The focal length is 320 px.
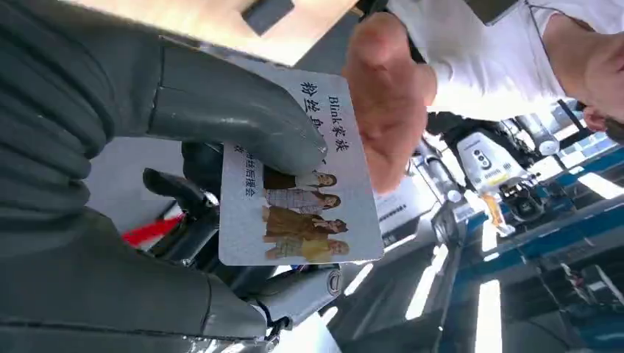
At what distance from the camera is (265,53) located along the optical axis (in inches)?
25.89

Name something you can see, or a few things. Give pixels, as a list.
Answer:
- ribbed grey cover (45,126)
- card (298,187)
